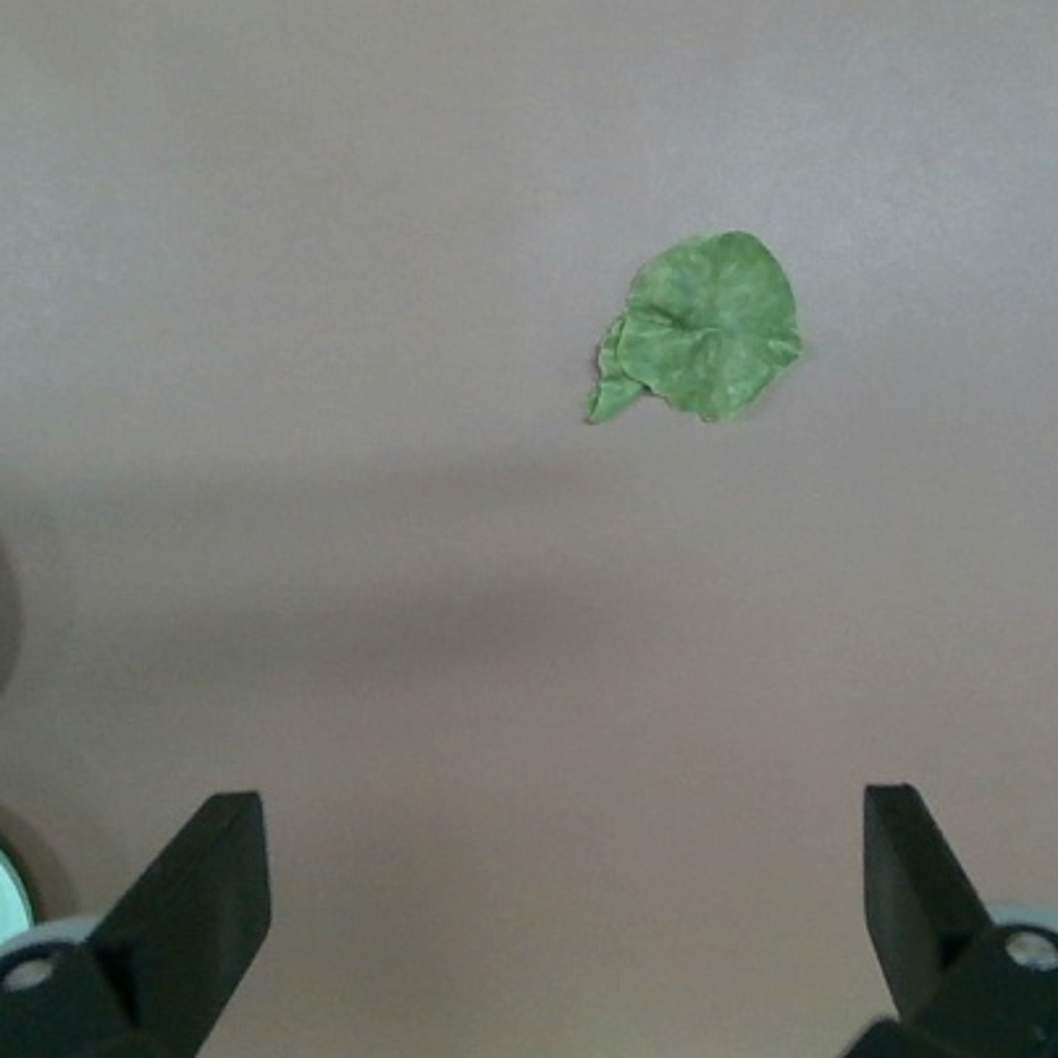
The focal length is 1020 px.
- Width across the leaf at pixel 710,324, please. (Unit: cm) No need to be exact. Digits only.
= 10
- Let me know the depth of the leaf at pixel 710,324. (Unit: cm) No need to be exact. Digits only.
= 61
